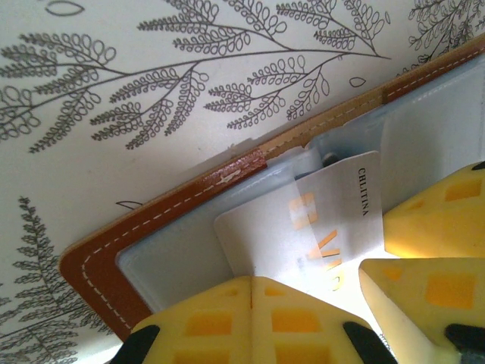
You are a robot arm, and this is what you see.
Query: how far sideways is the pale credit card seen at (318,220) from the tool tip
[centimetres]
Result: That's 2.1 centimetres right.
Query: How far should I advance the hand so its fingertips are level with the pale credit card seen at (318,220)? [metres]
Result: 0.009 metres from the fingertips.
